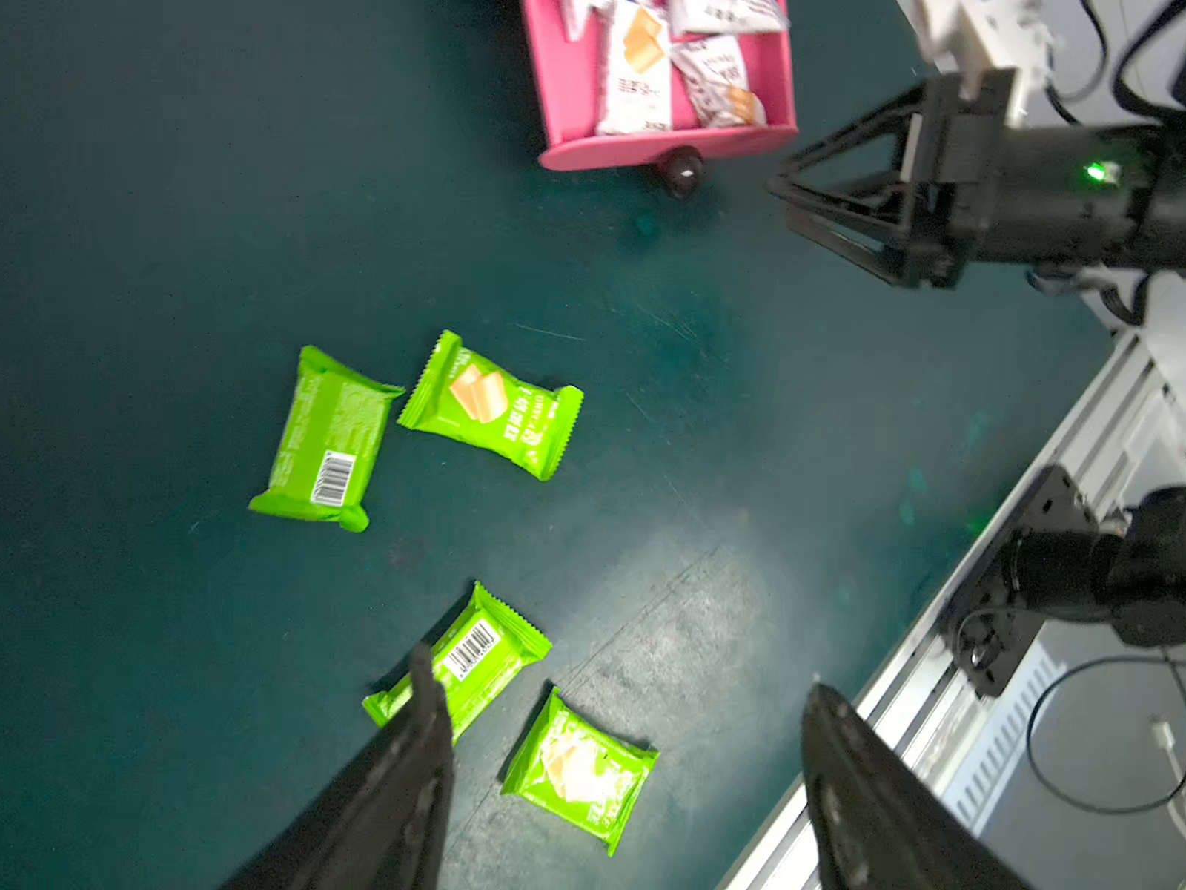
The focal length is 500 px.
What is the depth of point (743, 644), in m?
0.323
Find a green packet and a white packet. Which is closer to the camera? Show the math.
Green packet: at (471, 403), depth ≈ 27.3 cm
White packet: at (709, 60), depth ≈ 30.7 cm
Compare the depths: 27.3 < 30.7
Answer: green packet
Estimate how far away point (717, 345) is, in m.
0.352
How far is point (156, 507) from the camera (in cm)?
23.6
